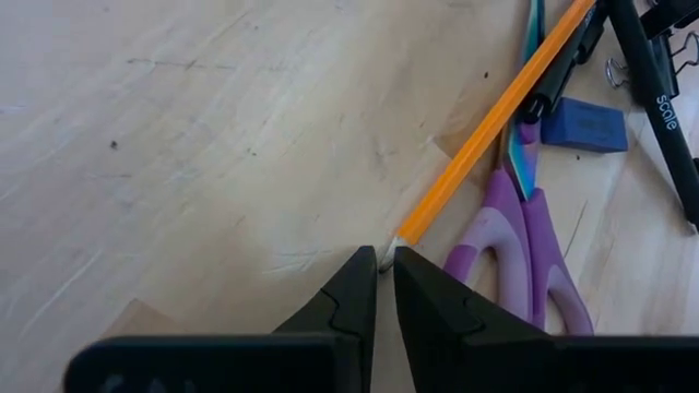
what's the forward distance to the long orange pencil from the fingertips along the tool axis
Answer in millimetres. 10 millimetres
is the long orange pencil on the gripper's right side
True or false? True
